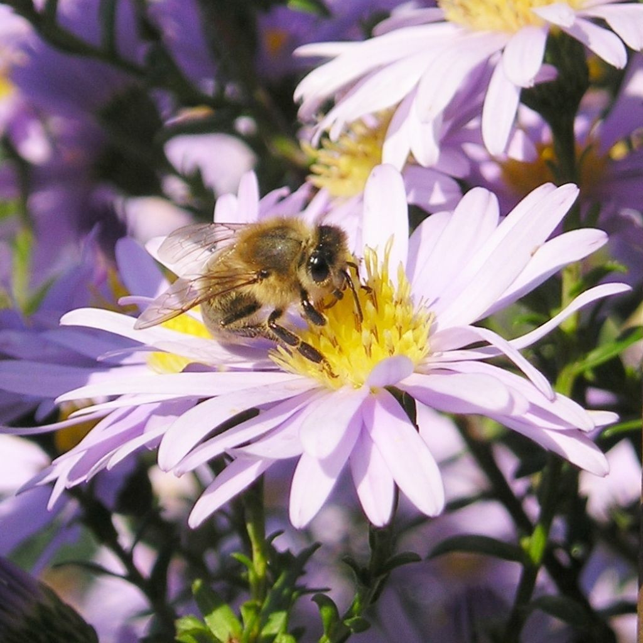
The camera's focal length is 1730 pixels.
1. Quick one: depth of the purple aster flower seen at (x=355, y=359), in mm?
104 mm
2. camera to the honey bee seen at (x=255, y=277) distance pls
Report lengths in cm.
10.8 cm
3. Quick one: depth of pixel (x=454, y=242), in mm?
104 mm
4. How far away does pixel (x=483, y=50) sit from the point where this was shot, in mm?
110 mm
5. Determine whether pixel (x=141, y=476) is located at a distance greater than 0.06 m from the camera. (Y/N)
Y
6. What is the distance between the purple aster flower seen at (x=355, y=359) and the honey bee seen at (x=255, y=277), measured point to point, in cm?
0.9 cm
